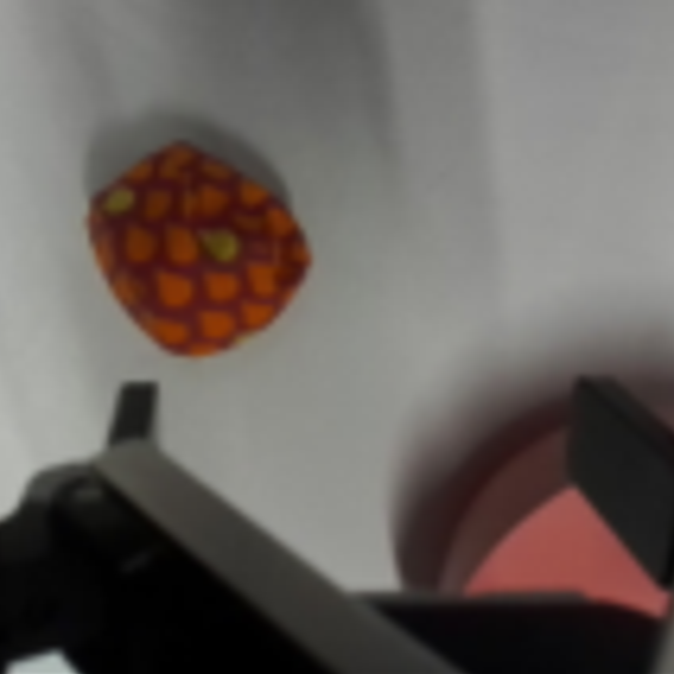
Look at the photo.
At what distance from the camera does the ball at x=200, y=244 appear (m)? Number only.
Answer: 0.226
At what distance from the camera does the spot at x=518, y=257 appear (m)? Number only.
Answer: 0.296
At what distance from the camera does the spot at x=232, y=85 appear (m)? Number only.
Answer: 0.258
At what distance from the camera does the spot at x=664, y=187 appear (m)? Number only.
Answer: 0.293
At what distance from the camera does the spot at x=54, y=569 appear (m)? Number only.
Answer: 0.099
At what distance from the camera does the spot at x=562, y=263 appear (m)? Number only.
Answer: 0.299
